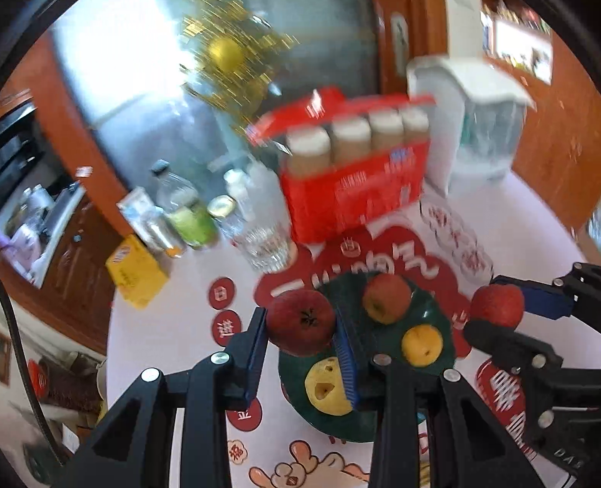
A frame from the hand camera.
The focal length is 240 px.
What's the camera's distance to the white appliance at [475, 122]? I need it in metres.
0.330 metres
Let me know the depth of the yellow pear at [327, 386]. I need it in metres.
0.223 metres
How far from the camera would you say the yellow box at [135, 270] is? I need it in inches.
15.5 inches
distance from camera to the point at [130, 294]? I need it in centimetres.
35.8 centimetres
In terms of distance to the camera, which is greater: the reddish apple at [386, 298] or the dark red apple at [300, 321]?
the reddish apple
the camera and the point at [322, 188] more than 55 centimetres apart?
no
